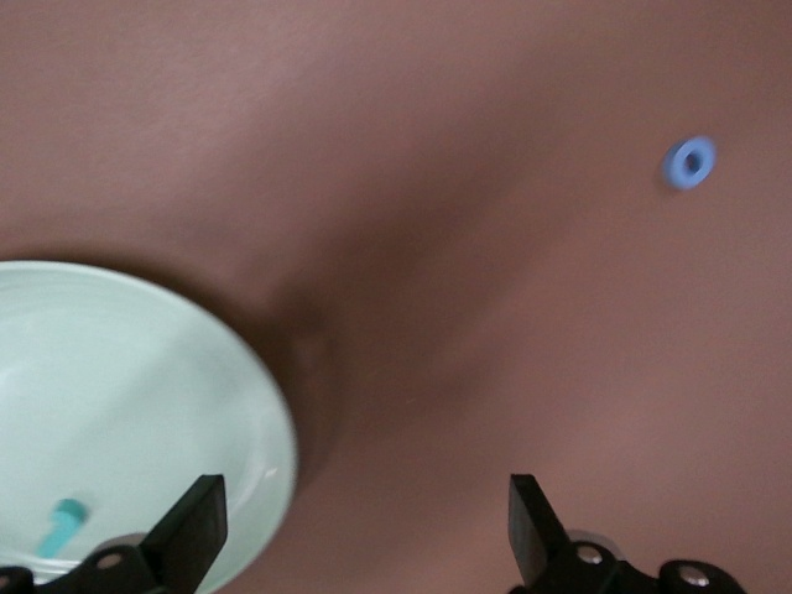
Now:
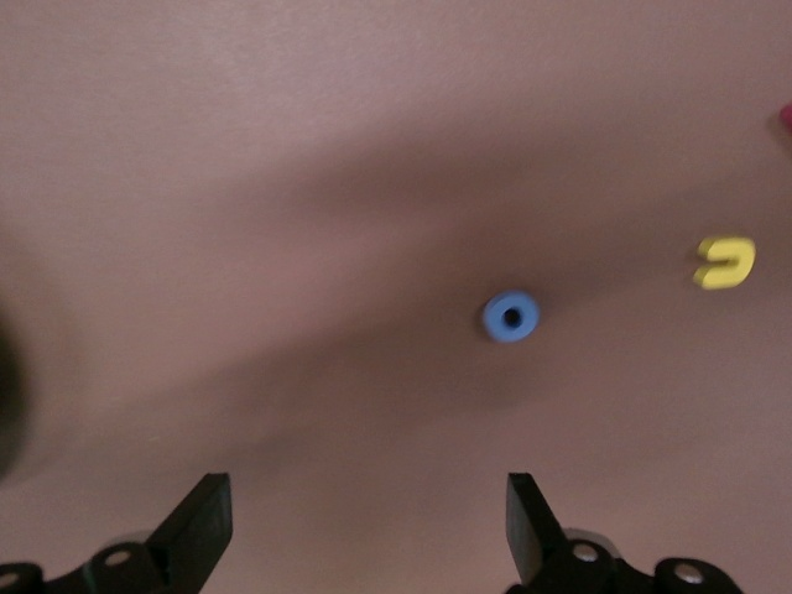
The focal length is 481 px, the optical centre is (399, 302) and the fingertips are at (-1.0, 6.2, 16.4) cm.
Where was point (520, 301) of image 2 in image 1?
[697, 144]
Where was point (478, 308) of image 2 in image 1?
[659, 166]
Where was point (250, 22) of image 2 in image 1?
out of view
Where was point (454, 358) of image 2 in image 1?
[649, 221]
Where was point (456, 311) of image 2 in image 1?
[641, 175]
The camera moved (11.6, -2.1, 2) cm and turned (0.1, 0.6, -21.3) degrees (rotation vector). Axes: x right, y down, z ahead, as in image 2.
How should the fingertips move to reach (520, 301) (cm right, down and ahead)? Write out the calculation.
In image 1: (697, 144)
Lens distortion: small
With the camera's turn undone = (697, 144) rotated by (-0.1, -0.6, 21.3) degrees = (727, 263)
Disparity in x = 727 − 520 = 207 px
Pixels from centre = 727 − 399 = 328 px
Depth = (focal length × move right − pixels from centre × move ahead) / disparity = (481 × 11.6 − 328 × 2) / 207 = (5579.6 − 656) / 207 = 4923.6 / 207 = 23.8 cm
Right of the camera = (x − centre x) × depth / focal length = (520 − 399) × 23.8 / 481 = 6.0 cm
Down from the camera = (y − centre y) × depth / focal length = (301 − 302) × 23.8 / 481 = 0.0 cm
Offset = (right, down, depth) − fingertips = (6.0, 0.0, 23.8) − (-1.0, 6.2, 16.4) = (7.0, -6.2, 7.4) cm
Between the fingers? no
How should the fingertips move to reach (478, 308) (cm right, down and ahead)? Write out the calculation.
In image 1: (659, 166)
Lens distortion: small
With the camera's turn undone = (659, 166) rotated by (-0.1, -0.6, 21.3) degrees = (684, 270)
Disparity in x = 684 − 478 = 206 px
Pixels from centre = 684 − 399 = 285 px
Depth = (focal length × move right − pixels from centre × move ahead) / disparity = (481 × 11.6 − 285 × 2) / 206 = (5579.6 − 570) / 206 = 5009.6 / 206 = 24.3 cm
Right of the camera = (x − centre x) × depth / focal length = (478 − 399) × 24.3 / 481 = 4.0 cm
Down from the camera = (y − centre y) × depth / focal length = (308 − 302) × 24.3 / 481 = 0.3 cm
Offset = (right, down, depth) − fingertips = (4.0, 0.3, 24.3) − (-1.0, 6.2, 16.4) = (5.0, -5.9, 7.9) cm
Between the fingers? no
